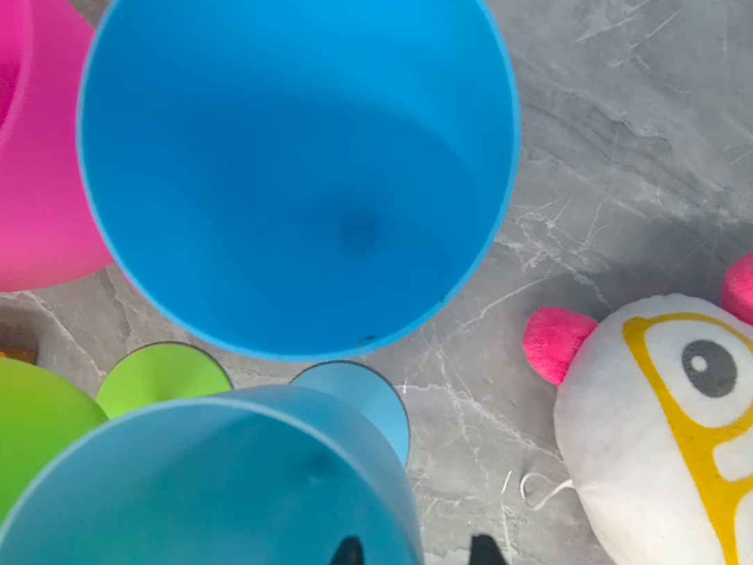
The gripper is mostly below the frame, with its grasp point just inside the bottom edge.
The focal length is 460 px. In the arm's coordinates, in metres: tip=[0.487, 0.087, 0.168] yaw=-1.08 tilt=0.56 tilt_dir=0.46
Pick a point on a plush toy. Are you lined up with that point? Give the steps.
Plush toy: at (738, 415)
Spot straight below the gripper: (407, 424)
Gap right in the picture ≈ 0.126 m
Gap up in the picture ≈ 0.013 m
Picture right, in the arm's axes = (cos(yaw), sin(yaw)) = (cos(-1.08), sin(-1.08)) = (0.471, -0.882)
Picture up, in the arm's axes = (-sin(yaw), cos(yaw)) = (0.882, 0.471)
Move = gap right * picture right + gap up * picture up = 0.126 * (0.471, -0.882) + 0.013 * (0.882, 0.471) = (0.071, -0.105) m
New position = tip + move = (0.487, 0.087) + (0.071, -0.105) = (0.558, -0.018) m
Length of the move = sqrt(0.071^2 + (-0.105)^2) = 0.127 m
Lined up (within 0.02 m)? 0.127 >= 0.02, so no
